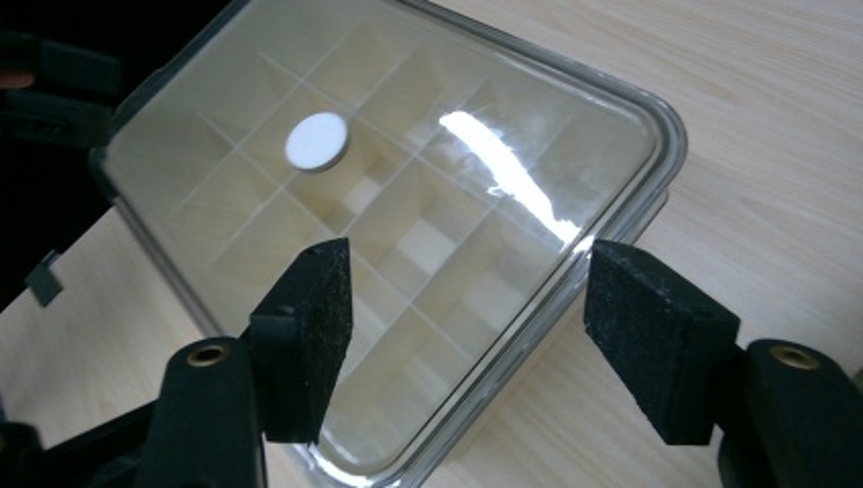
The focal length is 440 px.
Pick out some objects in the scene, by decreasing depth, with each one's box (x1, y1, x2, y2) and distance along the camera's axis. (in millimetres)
1. clear plastic compartment box: [94, 0, 686, 486], 235 mm
2. white round disc: [285, 112, 348, 173], 227 mm

